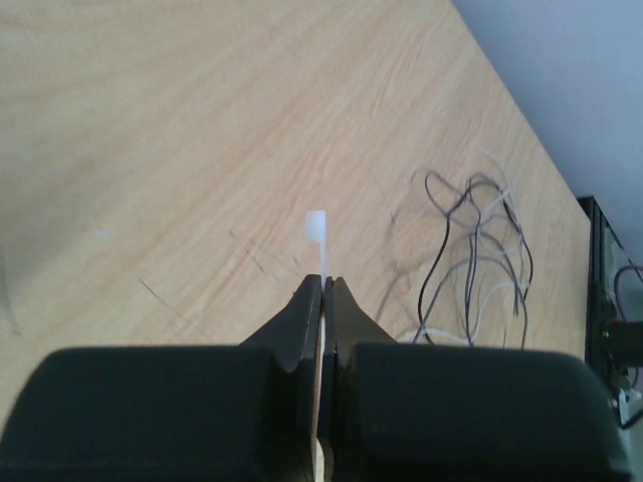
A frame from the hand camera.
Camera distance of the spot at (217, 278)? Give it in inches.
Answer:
Somewhere near 9.0 in.
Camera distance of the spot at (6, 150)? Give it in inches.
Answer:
Somewhere near 7.0 in.
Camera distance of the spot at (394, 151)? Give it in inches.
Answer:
Somewhere near 14.8 in.
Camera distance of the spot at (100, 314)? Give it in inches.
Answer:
Somewhere near 7.3 in.
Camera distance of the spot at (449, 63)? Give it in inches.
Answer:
Somewhere near 19.8 in.
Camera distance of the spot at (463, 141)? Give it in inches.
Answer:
Somewhere near 18.6 in.
